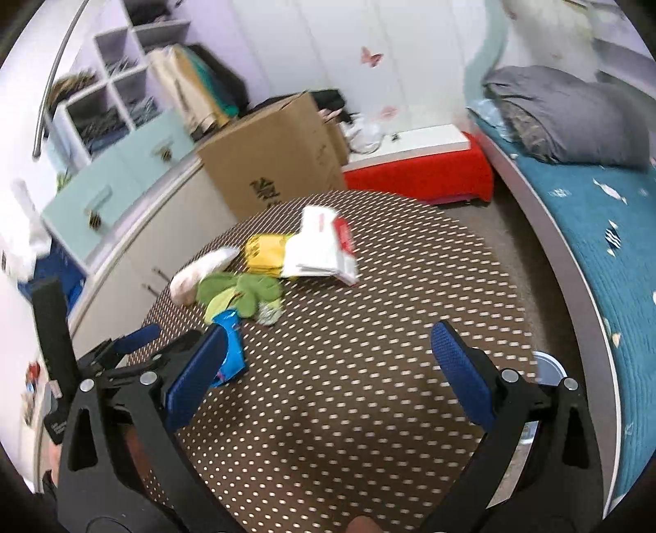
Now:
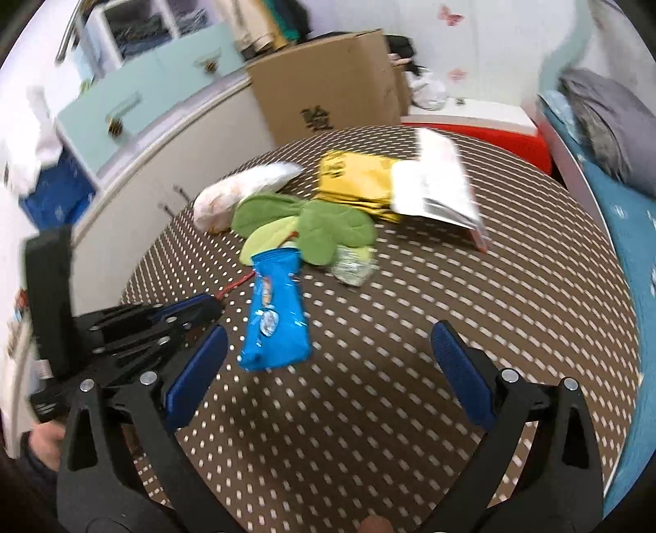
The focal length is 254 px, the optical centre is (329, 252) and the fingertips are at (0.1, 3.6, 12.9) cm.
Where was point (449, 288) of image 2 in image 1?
[329, 316]
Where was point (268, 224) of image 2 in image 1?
[219, 294]
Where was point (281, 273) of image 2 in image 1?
[228, 326]
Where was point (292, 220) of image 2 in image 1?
[232, 290]
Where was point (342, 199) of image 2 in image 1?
[262, 269]
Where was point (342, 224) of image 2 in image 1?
[260, 288]
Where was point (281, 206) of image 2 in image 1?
[225, 281]
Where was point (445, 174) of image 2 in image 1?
[317, 241]
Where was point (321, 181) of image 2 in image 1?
[248, 259]
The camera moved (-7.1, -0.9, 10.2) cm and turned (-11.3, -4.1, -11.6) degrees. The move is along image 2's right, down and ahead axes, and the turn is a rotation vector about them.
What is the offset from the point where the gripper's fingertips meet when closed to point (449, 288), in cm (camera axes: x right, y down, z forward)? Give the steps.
In image 1: (329, 316)
Lens distortion: too large to triangulate
Depth ≈ 15.7 cm
Right of the camera ≈ 8.1 cm
Down from the camera ≈ 2.4 cm
Offset = (right, down, depth) − fingertips = (8.1, 2.4, 15.7) − (0.1, 3.6, 12.9) = (8.0, -1.2, 2.8) cm
If I closed now, would that point be between the fingertips? no
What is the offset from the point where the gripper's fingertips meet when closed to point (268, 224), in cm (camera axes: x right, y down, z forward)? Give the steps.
In image 1: (219, 294)
Lens distortion: too large to triangulate
Depth ≈ 22.3 cm
Right of the camera ≈ -5.5 cm
Down from the camera ≈ -2.6 cm
Offset = (right, down, depth) − fingertips = (-5.5, -2.6, 22.3) − (0.1, 3.6, 12.9) = (-5.6, -6.2, 9.4) cm
If I closed now, would that point be between the fingertips? no
